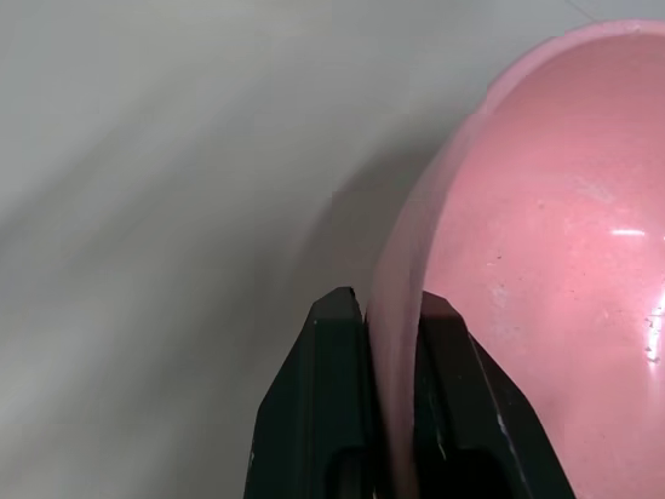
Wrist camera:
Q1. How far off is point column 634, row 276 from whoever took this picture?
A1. 5.5 in

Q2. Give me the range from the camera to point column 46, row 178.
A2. 4.8 in

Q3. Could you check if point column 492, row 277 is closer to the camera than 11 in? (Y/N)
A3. Y

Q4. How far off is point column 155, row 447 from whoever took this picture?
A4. 4.0 in

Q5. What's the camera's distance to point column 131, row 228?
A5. 4.8 in

